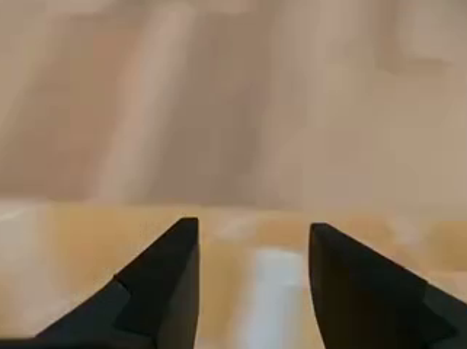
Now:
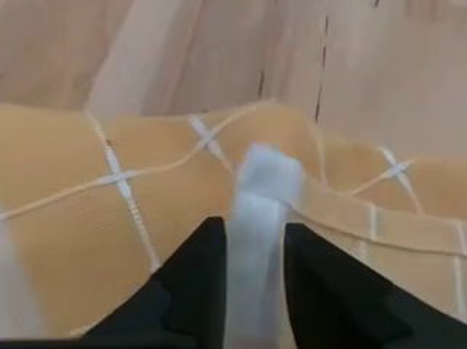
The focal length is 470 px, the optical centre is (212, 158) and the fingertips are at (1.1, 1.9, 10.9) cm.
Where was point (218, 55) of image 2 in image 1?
[208, 117]
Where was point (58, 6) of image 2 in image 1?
[71, 80]
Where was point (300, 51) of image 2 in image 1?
[280, 108]
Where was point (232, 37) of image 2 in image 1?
[217, 99]
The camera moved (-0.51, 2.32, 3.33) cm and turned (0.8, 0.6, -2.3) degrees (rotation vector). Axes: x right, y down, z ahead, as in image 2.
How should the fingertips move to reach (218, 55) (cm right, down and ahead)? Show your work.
Same point in image 1: (208, 117)
Lens distortion: small
With the camera's turn undone = (208, 117) rotated by (-0.8, -0.6, 2.3) degrees = (205, 123)
Shift in y = 123 - 55 = 68 px
Pixels from centre = 123 - 158 = -35 px
Depth = (focal length * move down - pixels from centre * move ahead) / shift = (470 * 2.32 - (-35) * 3.33) / 68 = (1090.4 - (-116.55)) / 68 = 1206.95 / 68 = 17.7 cm
Right of the camera = (x - centre x) * depth / focal length = (218 - 212) * 17.7 / 470 = 0.2 cm
Down from the camera = (y - centre y) * depth / focal length = (55 - 158) * 17.7 / 470 = -3.9 cm
Offset = (right, down, depth) - fingertips = (0.2, -3.9, 17.7) - (1.1, 1.9, 10.9) = (-0.9, -5.8, 6.8) cm
Between the fingers? no
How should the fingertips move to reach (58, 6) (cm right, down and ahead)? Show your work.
Same point in image 1: (71, 80)
Lens distortion: small
With the camera's turn undone = (71, 80) rotated by (-0.8, -0.6, 2.3) degrees = (69, 81)
Shift in y = 81 - 6 = 75 px
Pixels from centre = 81 - 158 = -77 px
Depth = (focal length * move down - pixels from centre * move ahead) / shift = (470 * 2.32 - (-77) * 3.33) / 75 = (1090.4 - (-256.41)) / 75 = 1346.81 / 75 = 18.0 cm
Right of the camera = (x - centre x) * depth / focal length = (58 - 212) * 18.0 / 470 = -5.9 cm
Down from the camera = (y - centre y) * depth / focal length = (6 - 158) * 18.0 / 470 = -5.8 cm
Offset = (right, down, depth) - fingertips = (-5.9, -5.8, 18.0) - (1.1, 1.9, 10.9) = (-7.0, -7.7, 7.1) cm
Between the fingers? no
